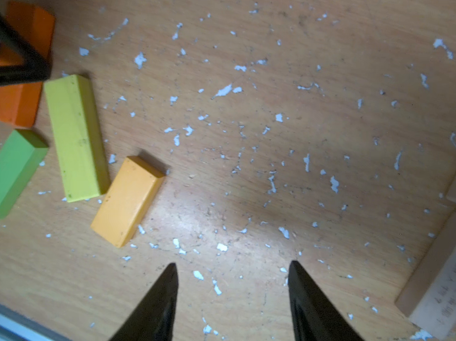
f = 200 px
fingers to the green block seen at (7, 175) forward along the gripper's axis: 8.0 centimetres
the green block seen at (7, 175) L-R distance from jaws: left 18.2 centimetres
